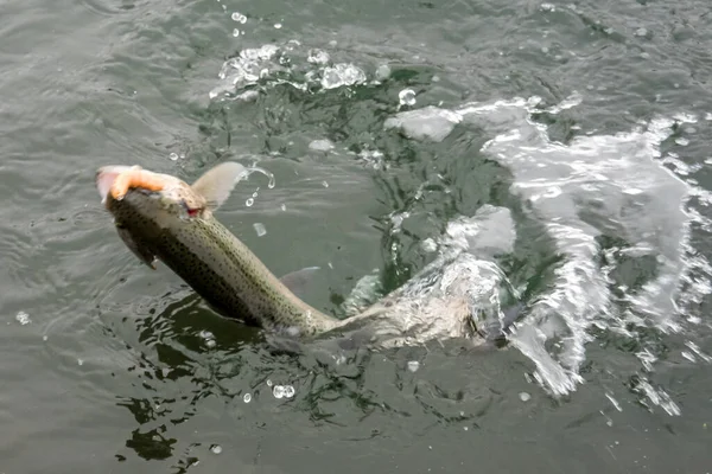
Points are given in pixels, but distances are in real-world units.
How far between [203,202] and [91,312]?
55.7 inches

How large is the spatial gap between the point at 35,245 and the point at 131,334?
1239 mm

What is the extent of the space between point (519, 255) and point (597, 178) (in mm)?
1295

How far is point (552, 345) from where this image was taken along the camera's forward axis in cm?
496

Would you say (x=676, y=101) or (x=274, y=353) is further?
(x=676, y=101)

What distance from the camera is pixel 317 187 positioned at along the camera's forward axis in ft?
19.9

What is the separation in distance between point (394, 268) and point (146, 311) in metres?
1.81

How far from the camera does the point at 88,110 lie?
684 centimetres

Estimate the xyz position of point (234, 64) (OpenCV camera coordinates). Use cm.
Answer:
(-120, -170, 730)

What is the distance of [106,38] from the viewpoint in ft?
25.4

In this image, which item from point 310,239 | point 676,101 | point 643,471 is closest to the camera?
point 643,471

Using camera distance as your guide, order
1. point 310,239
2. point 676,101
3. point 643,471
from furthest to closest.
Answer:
point 676,101, point 310,239, point 643,471

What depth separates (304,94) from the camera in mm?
6902

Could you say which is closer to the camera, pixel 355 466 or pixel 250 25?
pixel 355 466

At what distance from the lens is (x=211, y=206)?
4.55m

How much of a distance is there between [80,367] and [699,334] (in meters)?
4.16

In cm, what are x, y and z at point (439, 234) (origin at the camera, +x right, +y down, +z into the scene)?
(64, -2, 570)

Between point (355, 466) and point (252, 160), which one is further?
point (252, 160)

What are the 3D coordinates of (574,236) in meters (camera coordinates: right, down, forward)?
(1.71, 0.00, 5.79)

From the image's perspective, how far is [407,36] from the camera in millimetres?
7715

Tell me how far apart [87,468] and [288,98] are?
3.80m

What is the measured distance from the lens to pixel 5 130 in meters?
6.68

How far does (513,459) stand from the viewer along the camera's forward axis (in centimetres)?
430
